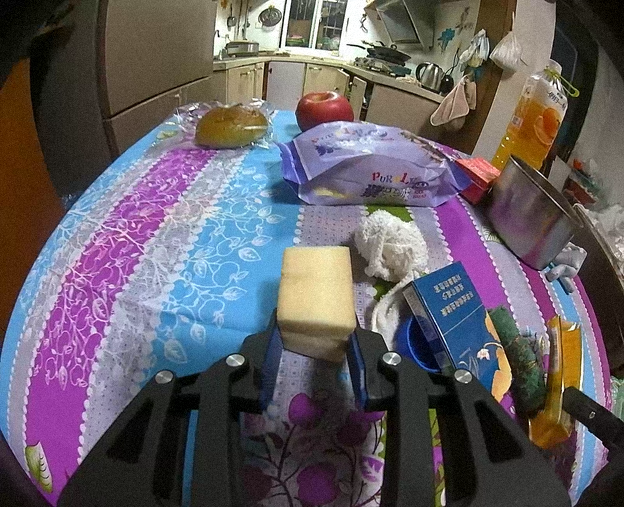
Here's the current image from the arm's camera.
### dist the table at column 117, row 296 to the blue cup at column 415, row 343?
0.195 meters

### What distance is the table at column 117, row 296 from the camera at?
0.121 meters

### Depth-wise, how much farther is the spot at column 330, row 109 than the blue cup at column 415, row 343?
0.137 meters

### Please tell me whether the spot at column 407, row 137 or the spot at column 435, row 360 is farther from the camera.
The spot at column 407, row 137

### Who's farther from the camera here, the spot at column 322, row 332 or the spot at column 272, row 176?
The spot at column 272, row 176

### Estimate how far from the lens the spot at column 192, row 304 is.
0.131 meters

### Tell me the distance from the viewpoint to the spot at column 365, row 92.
1.139 meters

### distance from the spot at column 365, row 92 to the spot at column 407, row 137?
1.272 meters

